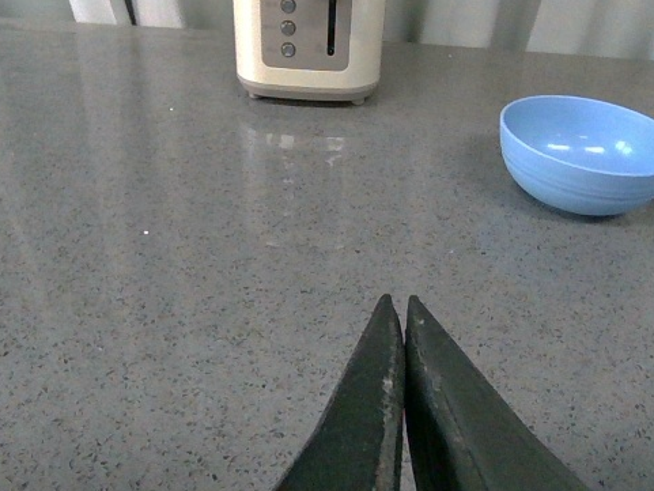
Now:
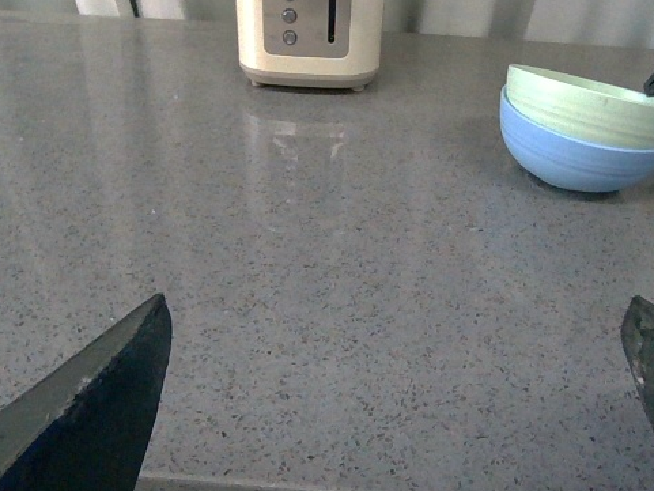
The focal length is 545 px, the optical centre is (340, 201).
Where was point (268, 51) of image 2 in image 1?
[266, 63]
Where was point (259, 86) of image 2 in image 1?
[256, 98]
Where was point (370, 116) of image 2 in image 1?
[370, 130]
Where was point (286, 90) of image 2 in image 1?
[284, 102]
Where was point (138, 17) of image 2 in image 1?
[135, 25]
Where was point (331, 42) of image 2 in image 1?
[330, 55]
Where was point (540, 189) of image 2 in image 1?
[544, 210]
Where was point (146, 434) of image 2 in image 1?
on the gripper
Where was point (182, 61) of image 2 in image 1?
[179, 72]
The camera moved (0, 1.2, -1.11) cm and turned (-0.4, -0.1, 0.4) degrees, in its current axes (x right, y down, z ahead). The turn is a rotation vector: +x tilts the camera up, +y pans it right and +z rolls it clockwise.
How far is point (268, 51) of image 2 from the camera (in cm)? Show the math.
Same point in image 1: (266, 63)
Lens distortion: small
Without the rotation = (266, 63) rotated by (0.4, 0.1, -0.4) degrees = (266, 59)
Shift in y = 59 - 51 = 8 px, too small to triangulate
Estimated depth ≈ 53.6 cm
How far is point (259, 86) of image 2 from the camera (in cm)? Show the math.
Same point in image 1: (256, 98)
Lens distortion: small
Without the rotation = (256, 98) rotated by (0.4, 0.1, -0.4) degrees = (256, 95)
Shift in y = 95 - 86 = 9 px, too small to triangulate
Estimated depth ≈ 58.7 cm
